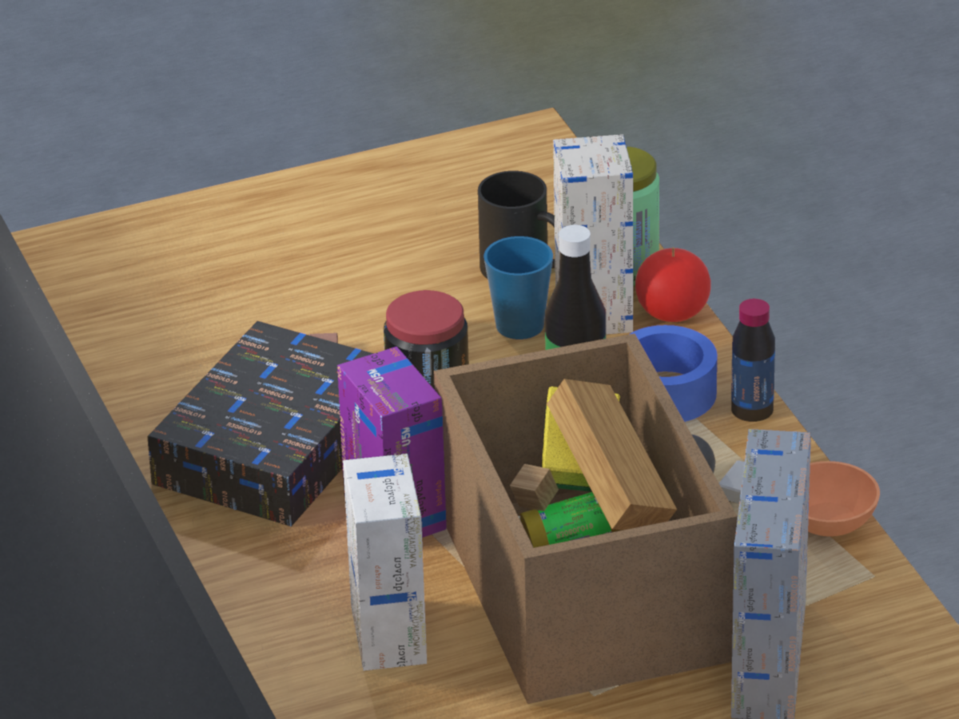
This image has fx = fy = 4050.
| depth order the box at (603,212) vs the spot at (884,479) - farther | the spot at (884,479) |
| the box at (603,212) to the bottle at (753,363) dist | 0.23 m |
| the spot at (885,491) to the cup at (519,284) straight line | 1.08 m |
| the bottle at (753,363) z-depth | 4.00 m |
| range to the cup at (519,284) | 4.12 m |
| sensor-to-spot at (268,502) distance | 3.92 m |
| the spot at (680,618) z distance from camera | 3.69 m |
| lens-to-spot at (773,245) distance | 5.51 m |
